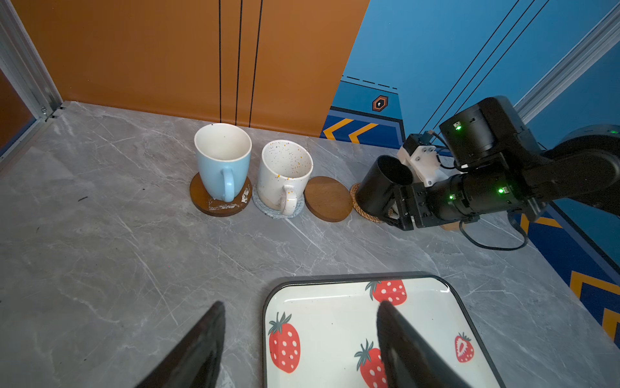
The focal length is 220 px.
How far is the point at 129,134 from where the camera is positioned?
1.437 feet

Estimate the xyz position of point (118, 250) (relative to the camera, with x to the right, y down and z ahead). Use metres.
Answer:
(-0.261, 0.080, 0.309)

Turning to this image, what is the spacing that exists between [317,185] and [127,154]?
374mm

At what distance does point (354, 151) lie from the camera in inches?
24.40

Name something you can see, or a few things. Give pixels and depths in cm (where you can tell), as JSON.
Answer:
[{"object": "tan rattan round coaster", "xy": [358, 203], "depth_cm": 48.1}, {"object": "brown disc coaster", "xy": [220, 206]}, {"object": "grey-white woven round coaster", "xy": [268, 209], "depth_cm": 41.2}]

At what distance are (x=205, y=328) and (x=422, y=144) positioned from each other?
39.9cm

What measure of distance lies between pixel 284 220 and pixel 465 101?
0.629 m

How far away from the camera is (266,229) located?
39.3 centimetres

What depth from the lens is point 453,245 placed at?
494 mm

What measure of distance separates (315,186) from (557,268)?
692mm

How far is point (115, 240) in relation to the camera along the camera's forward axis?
0.316 metres

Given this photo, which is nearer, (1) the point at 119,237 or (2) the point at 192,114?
(1) the point at 119,237

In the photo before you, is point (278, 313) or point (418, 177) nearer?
point (278, 313)

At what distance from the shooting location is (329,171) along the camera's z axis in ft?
1.755

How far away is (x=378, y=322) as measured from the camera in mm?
95

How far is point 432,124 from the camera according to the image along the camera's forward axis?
678mm

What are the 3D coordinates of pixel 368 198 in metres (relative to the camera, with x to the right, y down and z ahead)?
(0.138, 0.015, 0.454)

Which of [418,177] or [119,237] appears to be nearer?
[119,237]
